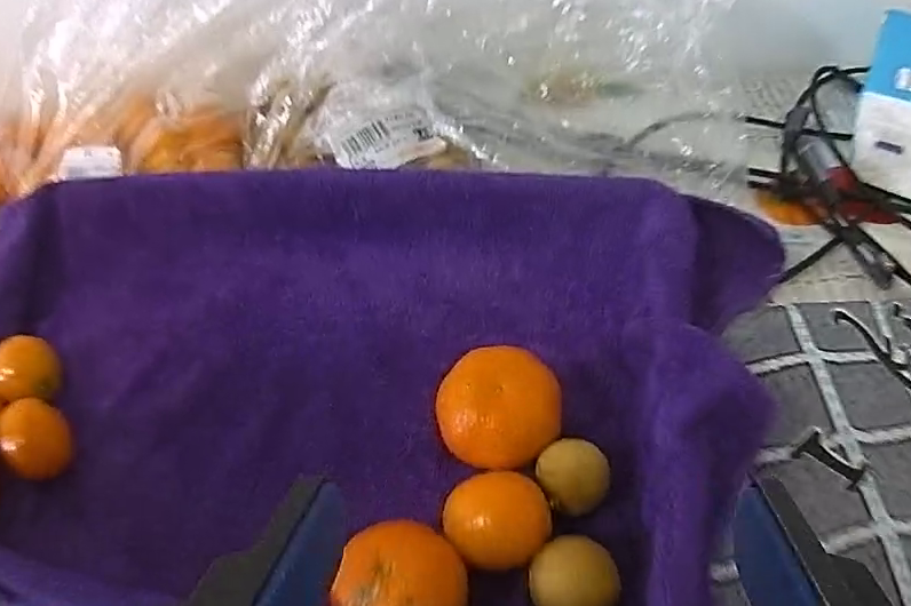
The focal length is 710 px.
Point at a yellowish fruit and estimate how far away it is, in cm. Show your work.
Position in the image: (572, 470)
Endpoints: (556, 442), (594, 508)
Apparent span = √((594 − 556)² + (508 − 442)²) = 76 px
Real span ≈ 2.4 cm
Depth = focal length × real span / apparent span = 710 × 2.4 / 76 = 22.4 cm
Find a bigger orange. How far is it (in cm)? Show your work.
Position in the image: (497, 398)
Endpoints: (435, 407), (560, 407)
Apparent span = 560 − 435 = 125 px
Real span ≈ 4.1 cm
Depth = focal length × real span / apparent span = 710 × 4.1 / 125 = 23.3 cm
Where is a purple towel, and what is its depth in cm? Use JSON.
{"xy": [248, 331], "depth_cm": 28.5}
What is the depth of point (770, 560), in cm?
9.3
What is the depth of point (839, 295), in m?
0.296
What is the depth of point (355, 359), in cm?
27.4
